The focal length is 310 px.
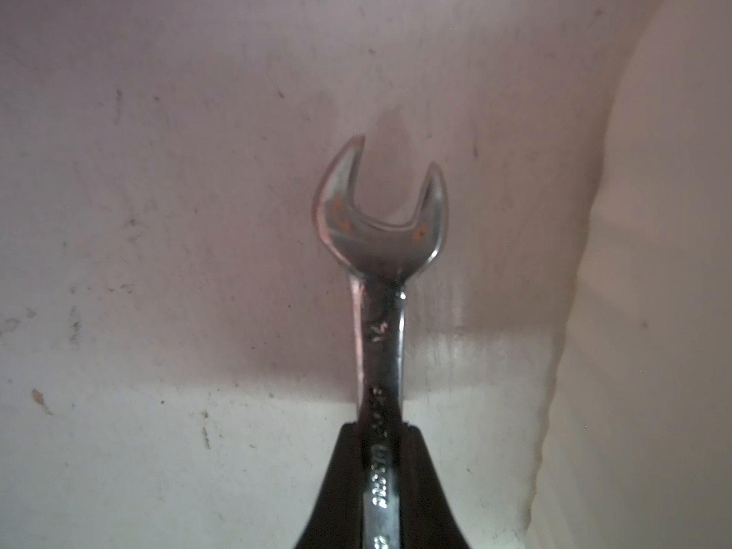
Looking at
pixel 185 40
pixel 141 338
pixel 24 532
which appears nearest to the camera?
pixel 185 40

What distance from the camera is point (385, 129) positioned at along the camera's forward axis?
0.07 m

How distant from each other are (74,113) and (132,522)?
150 millimetres

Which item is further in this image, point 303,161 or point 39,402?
point 39,402

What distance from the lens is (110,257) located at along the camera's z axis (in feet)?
0.30

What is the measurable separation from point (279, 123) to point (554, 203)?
73 mm

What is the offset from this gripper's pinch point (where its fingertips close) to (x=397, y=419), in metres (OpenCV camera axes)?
(0.004, -0.011, -0.010)

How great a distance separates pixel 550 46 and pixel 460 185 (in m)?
0.03

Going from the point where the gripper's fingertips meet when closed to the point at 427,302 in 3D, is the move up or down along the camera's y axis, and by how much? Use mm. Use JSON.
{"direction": "up", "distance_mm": 41}

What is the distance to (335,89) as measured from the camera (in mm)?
72

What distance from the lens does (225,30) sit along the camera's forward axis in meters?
0.07

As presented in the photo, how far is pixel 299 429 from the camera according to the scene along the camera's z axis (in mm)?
114

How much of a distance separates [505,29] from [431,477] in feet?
0.32

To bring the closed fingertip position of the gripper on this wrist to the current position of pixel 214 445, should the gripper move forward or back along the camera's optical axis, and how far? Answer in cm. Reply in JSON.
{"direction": "forward", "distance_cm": 2.3}

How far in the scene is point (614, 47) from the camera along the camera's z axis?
65 millimetres

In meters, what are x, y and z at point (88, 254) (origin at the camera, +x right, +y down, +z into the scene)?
(-0.078, -0.005, 0.091)

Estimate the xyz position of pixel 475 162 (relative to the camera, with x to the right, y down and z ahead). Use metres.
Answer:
(0.028, -0.027, 0.076)

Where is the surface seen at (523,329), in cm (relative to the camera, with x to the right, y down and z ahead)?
(5.0, 1.6, 9.4)

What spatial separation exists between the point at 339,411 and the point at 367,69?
0.323ft

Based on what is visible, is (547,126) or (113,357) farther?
(113,357)

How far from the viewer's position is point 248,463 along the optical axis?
0.12 metres

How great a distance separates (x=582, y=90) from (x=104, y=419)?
0.17 metres

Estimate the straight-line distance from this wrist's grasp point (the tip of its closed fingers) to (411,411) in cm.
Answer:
1.8

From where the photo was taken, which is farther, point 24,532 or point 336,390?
point 24,532

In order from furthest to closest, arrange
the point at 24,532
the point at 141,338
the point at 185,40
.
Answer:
the point at 24,532, the point at 141,338, the point at 185,40

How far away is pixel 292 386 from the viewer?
0.350 feet

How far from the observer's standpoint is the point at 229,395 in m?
0.11
